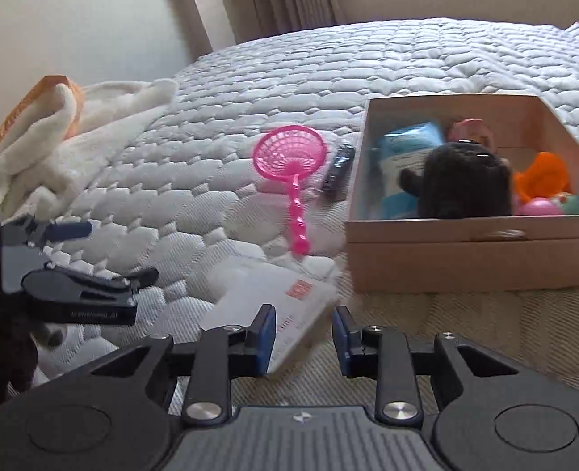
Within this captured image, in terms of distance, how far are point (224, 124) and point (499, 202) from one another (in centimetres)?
48.7

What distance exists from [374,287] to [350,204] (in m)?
0.064

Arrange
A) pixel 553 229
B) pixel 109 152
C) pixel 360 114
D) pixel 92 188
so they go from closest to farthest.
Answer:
1. pixel 553 229
2. pixel 360 114
3. pixel 92 188
4. pixel 109 152

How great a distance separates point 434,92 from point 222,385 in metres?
0.525

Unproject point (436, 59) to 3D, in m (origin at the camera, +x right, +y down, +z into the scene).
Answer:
(0.306, -0.372, 0.582)

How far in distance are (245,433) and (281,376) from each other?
161 mm

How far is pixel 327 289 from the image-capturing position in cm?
24.7

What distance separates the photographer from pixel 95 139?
578 millimetres

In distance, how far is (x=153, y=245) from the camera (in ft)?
1.149

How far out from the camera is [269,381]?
202mm

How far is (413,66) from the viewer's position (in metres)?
0.568

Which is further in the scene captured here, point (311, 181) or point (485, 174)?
point (311, 181)

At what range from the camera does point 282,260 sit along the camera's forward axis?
0.938 ft

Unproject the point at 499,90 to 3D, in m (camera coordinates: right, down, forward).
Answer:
(0.315, -0.219, 0.396)

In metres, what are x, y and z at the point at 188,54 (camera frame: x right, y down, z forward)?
(-0.486, -0.854, 1.368)

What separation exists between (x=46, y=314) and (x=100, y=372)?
0.497 feet

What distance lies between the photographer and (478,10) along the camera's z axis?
134.4 cm

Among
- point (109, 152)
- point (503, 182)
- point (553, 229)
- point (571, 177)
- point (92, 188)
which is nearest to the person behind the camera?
point (553, 229)

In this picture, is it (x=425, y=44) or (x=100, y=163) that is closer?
(x=100, y=163)

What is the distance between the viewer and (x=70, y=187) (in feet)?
1.681

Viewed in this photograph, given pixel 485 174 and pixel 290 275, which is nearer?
pixel 485 174

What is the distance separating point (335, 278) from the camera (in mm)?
255

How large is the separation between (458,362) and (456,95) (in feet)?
1.008
